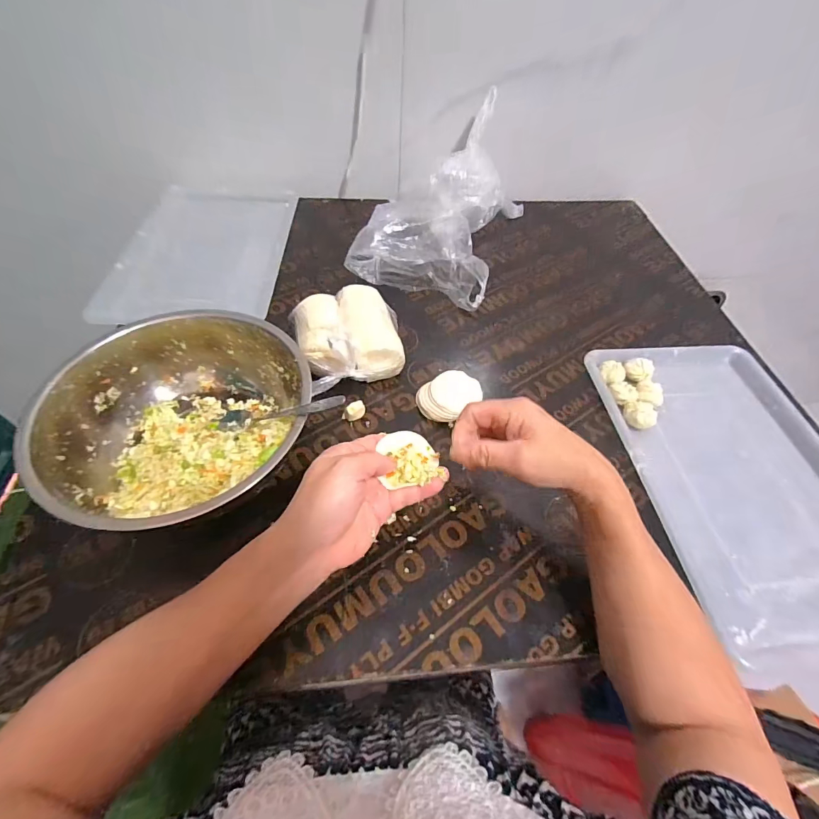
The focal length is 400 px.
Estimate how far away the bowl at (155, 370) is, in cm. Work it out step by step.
Edges: (29, 495), (297, 347)
Real size ~ 32.1 cm
Apparent size = sqrt((297 - 29)**2 + (495 - 347)**2) = 306 px
Distance from the camera = focal length * real size / apparent size = 400 * 32.1 / 306 = 42.0 cm
